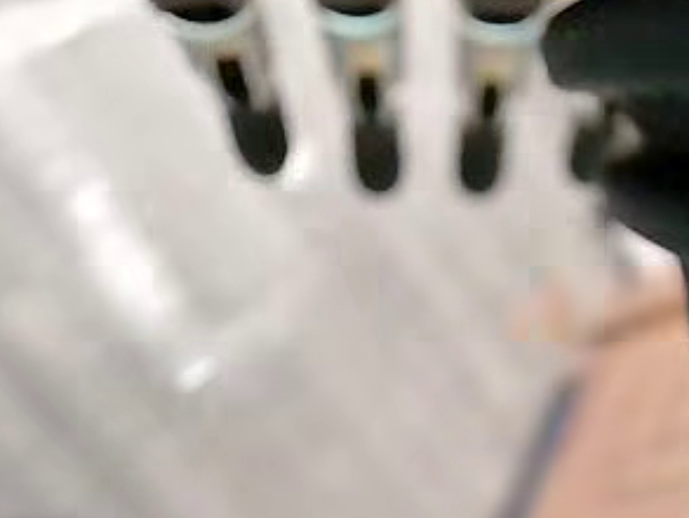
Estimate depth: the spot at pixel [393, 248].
0.952 m
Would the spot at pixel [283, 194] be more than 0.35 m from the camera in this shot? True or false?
True
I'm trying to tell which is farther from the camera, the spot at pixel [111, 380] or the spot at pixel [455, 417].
The spot at pixel [455, 417]
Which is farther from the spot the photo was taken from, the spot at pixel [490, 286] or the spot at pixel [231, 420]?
The spot at pixel [490, 286]
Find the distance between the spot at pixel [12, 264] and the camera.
0.625 m
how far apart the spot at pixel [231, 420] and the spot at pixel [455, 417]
0.330 m
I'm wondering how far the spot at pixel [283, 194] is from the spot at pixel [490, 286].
0.374 m
